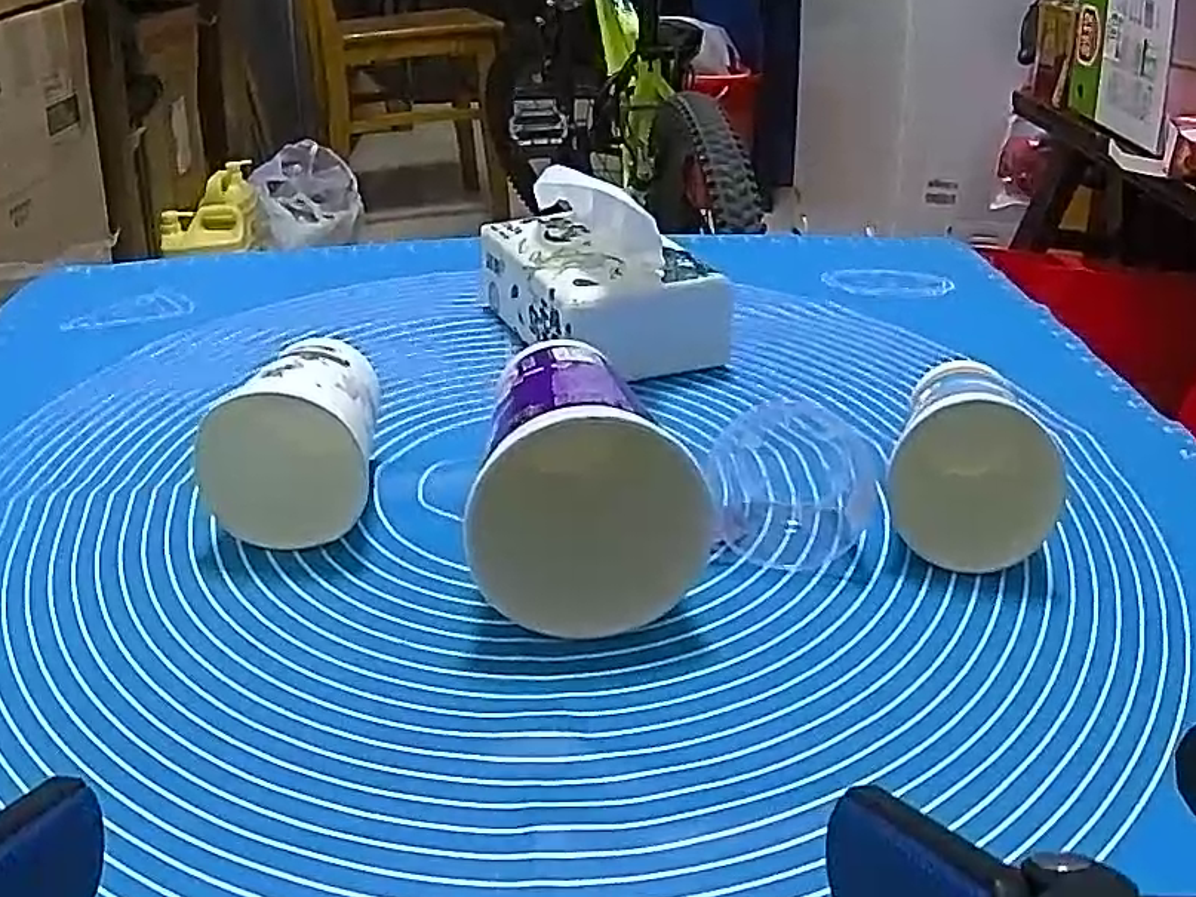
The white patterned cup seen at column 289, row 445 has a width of 68mm.
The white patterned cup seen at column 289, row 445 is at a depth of 402mm.
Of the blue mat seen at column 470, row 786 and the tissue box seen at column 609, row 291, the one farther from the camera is the tissue box.
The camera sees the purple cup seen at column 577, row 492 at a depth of 347mm.
